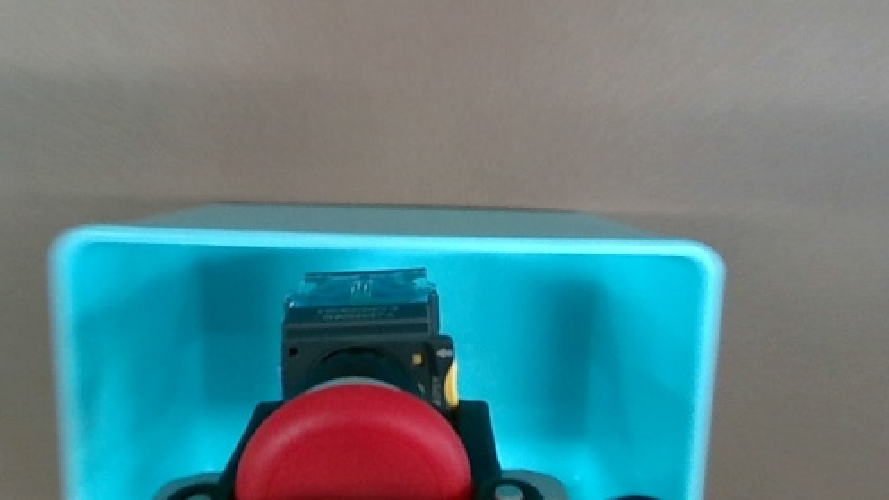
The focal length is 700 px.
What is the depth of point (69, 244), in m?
0.149
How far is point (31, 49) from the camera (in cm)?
21.0
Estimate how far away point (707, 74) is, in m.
0.212
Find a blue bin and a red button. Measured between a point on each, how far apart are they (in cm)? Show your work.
Blue bin: at (579, 316), depth ≈ 22.0 cm
Red button: at (352, 484), depth ≈ 10.6 cm
Difference across the image ≈ 6.2 cm
Depth difference = 22.0 - 10.6 = 11.4 cm
Straight-line distance = √(difference across the image² + depth difference²) = √(6.2² + 11.4²) = 13.0 cm
